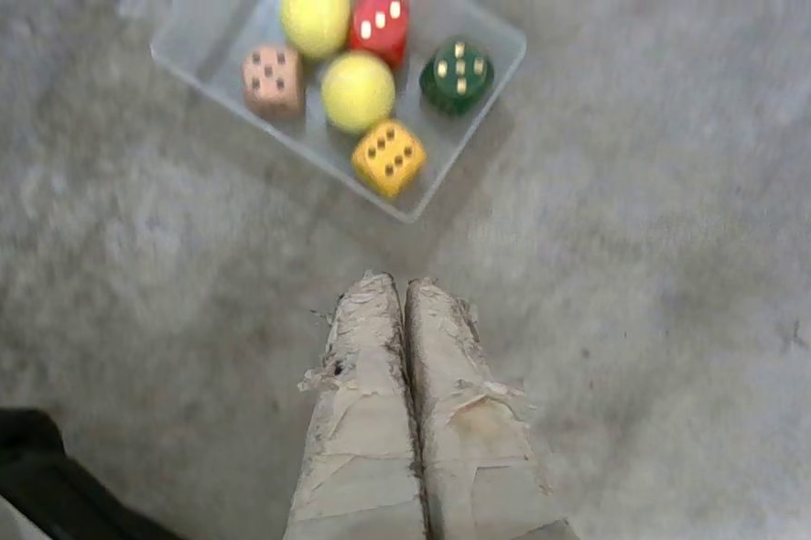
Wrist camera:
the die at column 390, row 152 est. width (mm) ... 57
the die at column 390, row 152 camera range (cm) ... 50.2
